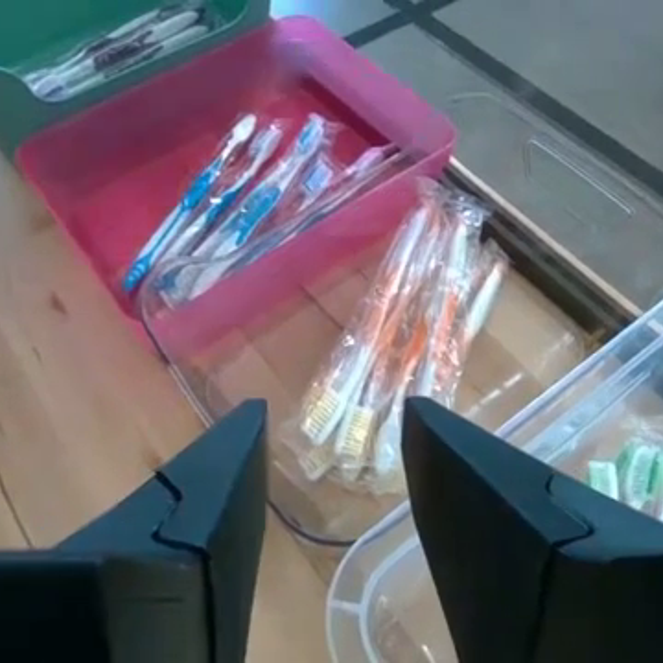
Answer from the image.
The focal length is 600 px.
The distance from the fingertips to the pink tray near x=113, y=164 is 16.2 inches.
